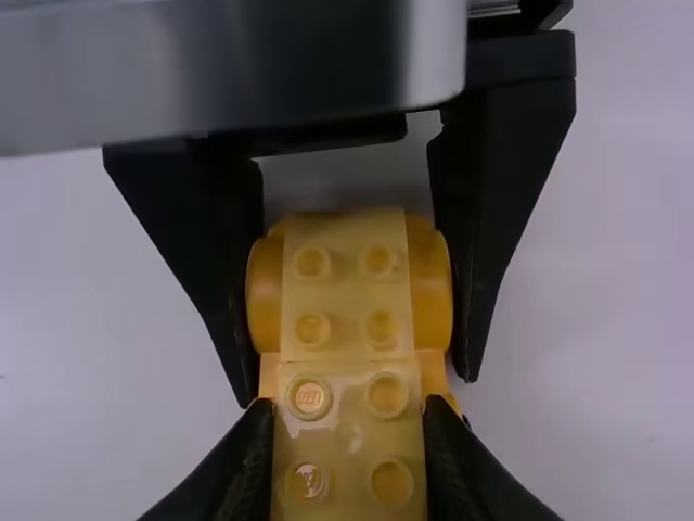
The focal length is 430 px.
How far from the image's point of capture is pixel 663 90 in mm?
170

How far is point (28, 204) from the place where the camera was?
0.167 m

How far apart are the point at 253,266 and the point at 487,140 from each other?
2.43 inches

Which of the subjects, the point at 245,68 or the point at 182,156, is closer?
the point at 245,68

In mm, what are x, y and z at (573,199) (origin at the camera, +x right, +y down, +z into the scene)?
(83, -25, 156)

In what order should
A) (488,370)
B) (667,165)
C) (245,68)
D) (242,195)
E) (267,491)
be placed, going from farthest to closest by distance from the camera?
(667,165)
(488,370)
(242,195)
(267,491)
(245,68)

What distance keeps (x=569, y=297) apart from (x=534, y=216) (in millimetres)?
32

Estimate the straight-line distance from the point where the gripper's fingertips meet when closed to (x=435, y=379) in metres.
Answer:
0.023

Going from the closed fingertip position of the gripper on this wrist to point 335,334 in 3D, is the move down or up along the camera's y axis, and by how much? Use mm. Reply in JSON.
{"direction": "up", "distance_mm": 19}

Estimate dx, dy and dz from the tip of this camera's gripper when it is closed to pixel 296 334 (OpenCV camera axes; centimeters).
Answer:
(-1.2, -1.9, 0.2)

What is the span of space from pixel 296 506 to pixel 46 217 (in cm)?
15.0

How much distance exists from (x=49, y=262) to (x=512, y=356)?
0.169 metres

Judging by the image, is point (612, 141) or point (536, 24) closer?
point (536, 24)

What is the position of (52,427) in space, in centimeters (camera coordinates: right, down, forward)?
(-9.7, 5.3, 13.8)

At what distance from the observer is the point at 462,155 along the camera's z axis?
100 mm

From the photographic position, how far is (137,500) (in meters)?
0.129

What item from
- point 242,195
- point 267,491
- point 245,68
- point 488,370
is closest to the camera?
point 245,68

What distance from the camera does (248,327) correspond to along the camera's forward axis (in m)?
0.111

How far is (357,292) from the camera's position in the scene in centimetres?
10.0

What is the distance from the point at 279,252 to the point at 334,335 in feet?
0.086

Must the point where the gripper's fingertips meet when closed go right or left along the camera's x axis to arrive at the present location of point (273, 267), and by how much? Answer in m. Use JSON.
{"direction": "left", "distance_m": 0.019}

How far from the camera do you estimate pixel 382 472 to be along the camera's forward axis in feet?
0.276

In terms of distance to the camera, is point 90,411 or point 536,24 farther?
point 90,411

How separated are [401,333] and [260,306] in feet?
0.115

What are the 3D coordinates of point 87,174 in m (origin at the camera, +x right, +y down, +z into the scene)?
(-0.105, -0.037, 0.170)

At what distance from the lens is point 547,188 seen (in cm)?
15.8

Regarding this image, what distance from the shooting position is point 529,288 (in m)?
0.146
